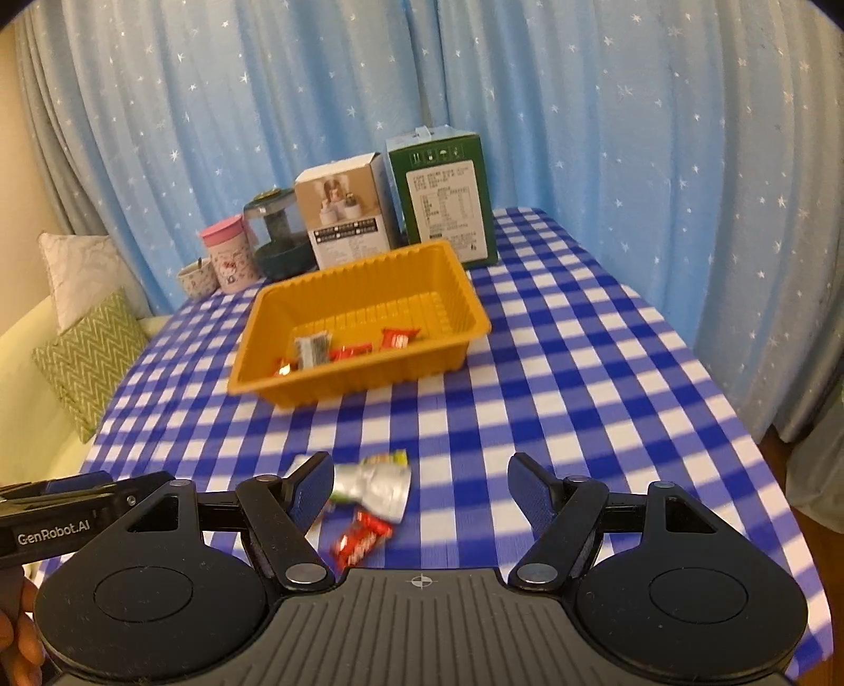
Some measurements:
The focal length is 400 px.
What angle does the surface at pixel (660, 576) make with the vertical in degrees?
59
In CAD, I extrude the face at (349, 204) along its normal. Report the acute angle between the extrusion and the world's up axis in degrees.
87
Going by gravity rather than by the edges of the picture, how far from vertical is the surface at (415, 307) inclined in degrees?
86
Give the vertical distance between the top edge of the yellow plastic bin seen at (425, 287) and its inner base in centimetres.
7
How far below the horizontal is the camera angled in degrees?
36
